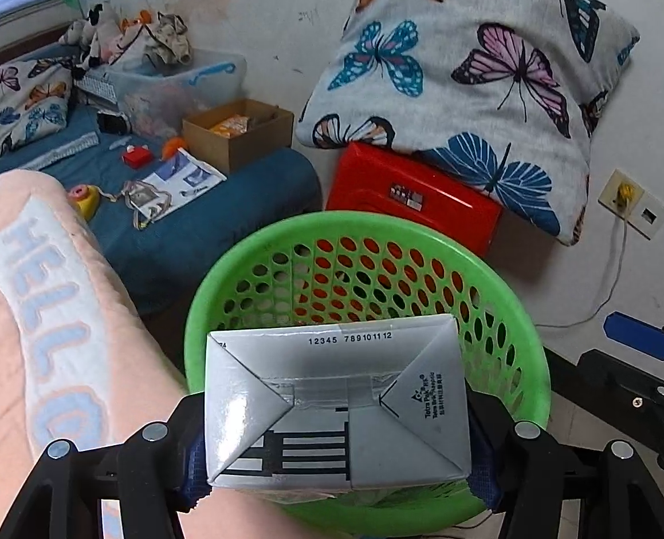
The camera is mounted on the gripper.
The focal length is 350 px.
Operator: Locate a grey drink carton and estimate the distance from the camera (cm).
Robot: (x=336, y=408), 7.8 centimeters
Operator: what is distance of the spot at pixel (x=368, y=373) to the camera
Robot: 8.0 centimeters
